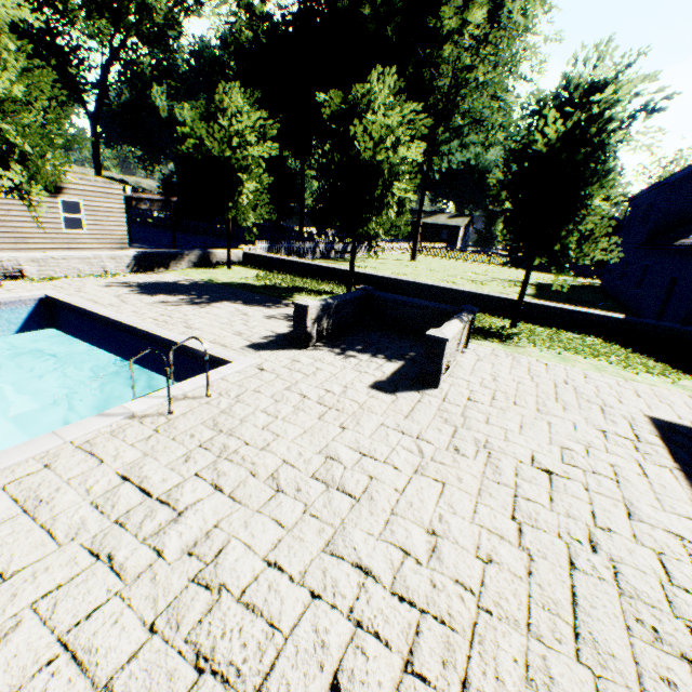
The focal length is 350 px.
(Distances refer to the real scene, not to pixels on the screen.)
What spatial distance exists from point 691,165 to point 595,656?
84.1 feet

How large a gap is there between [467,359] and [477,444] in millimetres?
3826

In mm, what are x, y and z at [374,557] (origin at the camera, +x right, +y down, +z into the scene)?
(265, 1955, 3199)

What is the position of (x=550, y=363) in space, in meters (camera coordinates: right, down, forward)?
(5.31, 0.46, 8.97)

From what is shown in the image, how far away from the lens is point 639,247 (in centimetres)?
1925

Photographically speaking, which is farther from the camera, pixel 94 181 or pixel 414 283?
pixel 94 181

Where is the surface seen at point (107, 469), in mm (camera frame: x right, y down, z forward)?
(-2670, 1387, 3875)

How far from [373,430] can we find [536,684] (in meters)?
3.11

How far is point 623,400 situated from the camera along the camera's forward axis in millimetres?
7215

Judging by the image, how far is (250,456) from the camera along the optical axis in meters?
4.33

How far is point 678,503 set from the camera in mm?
4352

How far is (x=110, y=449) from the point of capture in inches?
165

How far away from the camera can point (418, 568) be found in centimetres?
314

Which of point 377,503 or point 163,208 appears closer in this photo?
point 377,503

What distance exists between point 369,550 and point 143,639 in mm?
1841

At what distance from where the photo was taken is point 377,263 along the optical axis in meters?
28.7

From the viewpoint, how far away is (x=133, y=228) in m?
35.9

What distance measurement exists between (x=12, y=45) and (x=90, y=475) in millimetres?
11149

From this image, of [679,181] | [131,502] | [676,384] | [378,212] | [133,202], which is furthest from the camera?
[133,202]

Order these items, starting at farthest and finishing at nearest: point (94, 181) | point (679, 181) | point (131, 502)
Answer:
point (679, 181) → point (94, 181) → point (131, 502)

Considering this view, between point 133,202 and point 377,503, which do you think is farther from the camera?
point 133,202

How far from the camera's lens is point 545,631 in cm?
274

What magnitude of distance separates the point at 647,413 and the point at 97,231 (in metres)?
23.4
